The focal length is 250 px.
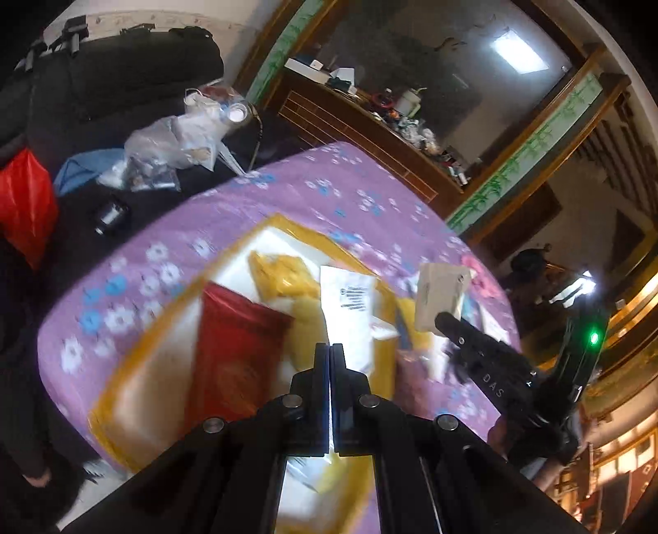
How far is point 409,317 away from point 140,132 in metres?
0.90

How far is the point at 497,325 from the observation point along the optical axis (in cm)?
60.8

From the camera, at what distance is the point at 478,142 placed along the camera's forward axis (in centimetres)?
110.0

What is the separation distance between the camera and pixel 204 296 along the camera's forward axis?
198 millimetres

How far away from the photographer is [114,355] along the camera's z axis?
0.462 feet

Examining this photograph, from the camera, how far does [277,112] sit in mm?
1186

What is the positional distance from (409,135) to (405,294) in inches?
41.08

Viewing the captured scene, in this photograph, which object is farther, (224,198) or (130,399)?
(224,198)

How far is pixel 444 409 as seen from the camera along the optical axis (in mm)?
308

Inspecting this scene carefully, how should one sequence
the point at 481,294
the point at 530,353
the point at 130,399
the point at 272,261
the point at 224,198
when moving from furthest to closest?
the point at 530,353 → the point at 481,294 → the point at 224,198 → the point at 272,261 → the point at 130,399

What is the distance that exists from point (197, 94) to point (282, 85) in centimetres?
54.8

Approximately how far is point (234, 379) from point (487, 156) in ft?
5.24

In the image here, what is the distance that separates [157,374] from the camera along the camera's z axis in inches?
6.03

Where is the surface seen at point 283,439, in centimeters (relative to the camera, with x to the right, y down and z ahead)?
(-1.2, 4.5, 6.2)

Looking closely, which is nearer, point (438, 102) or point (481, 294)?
point (481, 294)

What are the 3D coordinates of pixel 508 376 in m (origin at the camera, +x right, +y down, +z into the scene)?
(0.130, 0.066, 0.135)

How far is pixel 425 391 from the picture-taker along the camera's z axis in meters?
0.31
